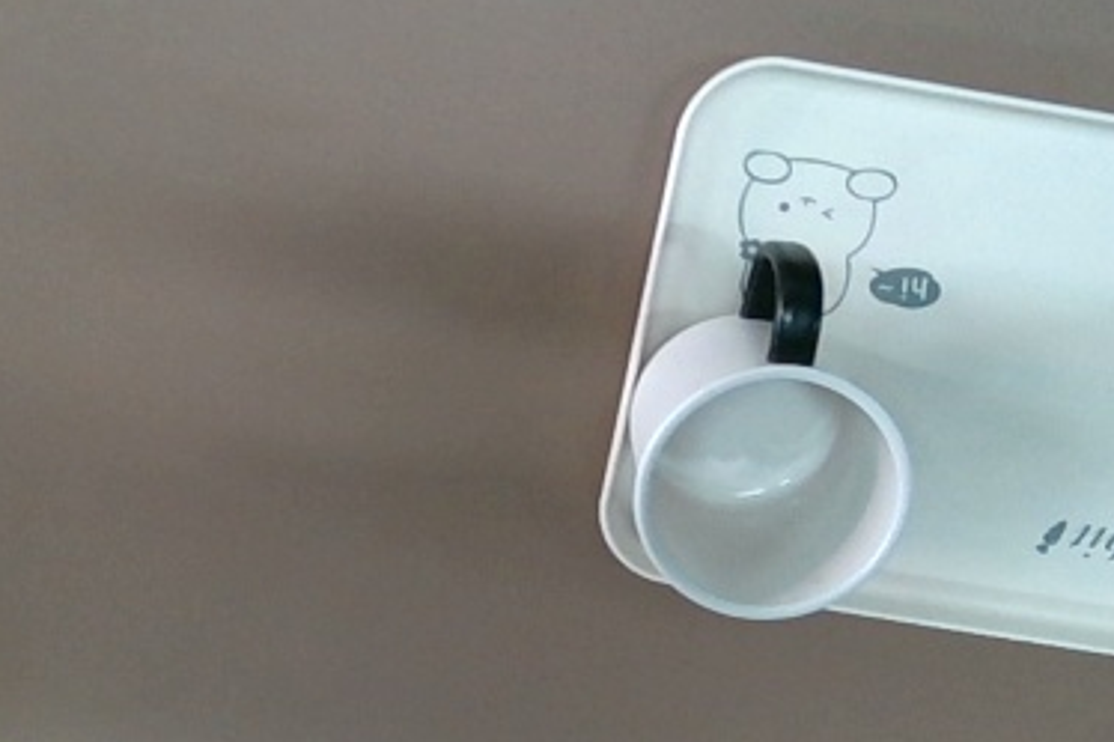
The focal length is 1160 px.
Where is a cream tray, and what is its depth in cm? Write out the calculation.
Pixel: (1106, 338)
Opposite edges: (972, 630), (1060, 107)
Span in pixels = sqrt((1060 - 972)^2 + (630 - 107)^2) = 530 px
Physical span ≈ 22.3 cm
Depth = focal length * physical span / span in pixels = 1160 * 22.3 / 530 = 48.8 cm
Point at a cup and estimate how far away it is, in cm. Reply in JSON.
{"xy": [772, 499], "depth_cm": 48.2}
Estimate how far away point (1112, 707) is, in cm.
51.2
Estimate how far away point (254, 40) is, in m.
0.44
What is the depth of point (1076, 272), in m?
0.45
